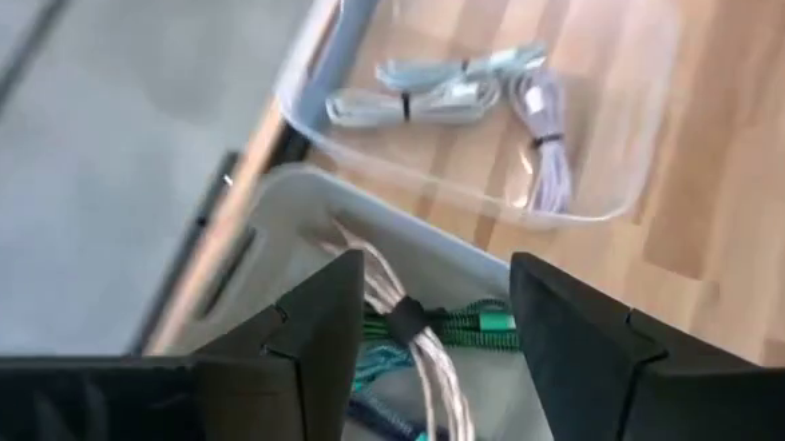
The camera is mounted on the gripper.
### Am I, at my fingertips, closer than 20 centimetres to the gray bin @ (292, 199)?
yes

